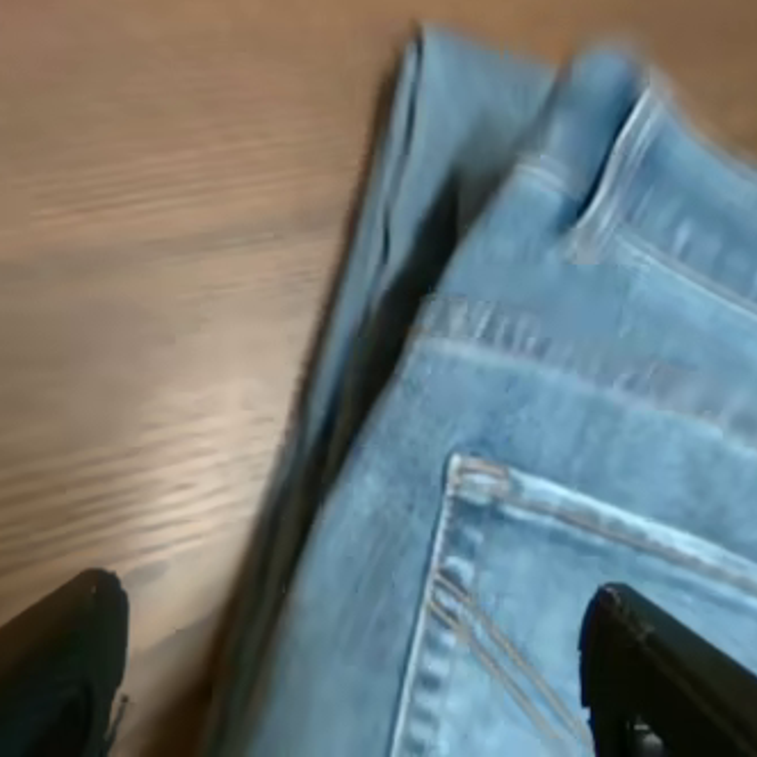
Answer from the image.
> Left/right offset of the jeans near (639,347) with respect to the end effector? I need it in cm.
8.8 cm right
> From the tips of the fingers, how far forward along the approach axis is the jeans? I need it in cm.
13.8 cm
